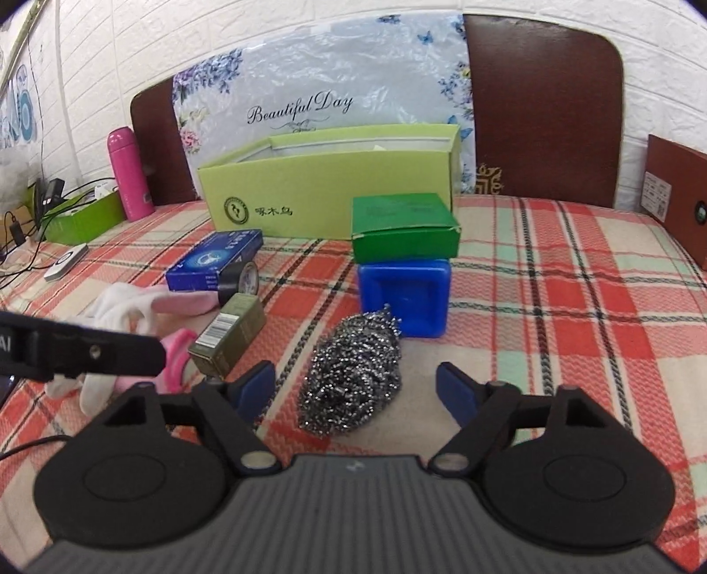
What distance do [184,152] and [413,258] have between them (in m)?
0.537

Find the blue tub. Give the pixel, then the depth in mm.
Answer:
(404,295), 191 mm

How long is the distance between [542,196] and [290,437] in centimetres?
41.0

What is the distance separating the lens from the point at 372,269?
0.607 ft

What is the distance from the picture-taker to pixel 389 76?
0.357 m

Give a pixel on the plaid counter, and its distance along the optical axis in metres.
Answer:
(574,309), 0.202 metres

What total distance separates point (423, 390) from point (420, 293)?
0.182 ft

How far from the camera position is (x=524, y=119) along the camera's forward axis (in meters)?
0.332

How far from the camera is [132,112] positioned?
511 millimetres

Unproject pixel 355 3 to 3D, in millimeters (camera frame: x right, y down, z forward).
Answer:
(2, -385, 326)

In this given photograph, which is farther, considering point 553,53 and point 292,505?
point 553,53

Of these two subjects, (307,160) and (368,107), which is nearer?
(307,160)

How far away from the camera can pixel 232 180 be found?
32.5 cm

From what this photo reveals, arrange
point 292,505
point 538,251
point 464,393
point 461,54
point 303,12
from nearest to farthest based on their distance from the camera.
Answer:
1. point 292,505
2. point 464,393
3. point 538,251
4. point 461,54
5. point 303,12

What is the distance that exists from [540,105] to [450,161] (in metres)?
0.209

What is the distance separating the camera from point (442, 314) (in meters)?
0.195

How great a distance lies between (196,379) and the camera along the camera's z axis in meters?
0.193

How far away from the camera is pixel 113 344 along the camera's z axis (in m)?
0.097

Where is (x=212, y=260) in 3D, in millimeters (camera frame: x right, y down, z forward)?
(-123, -22, 268)
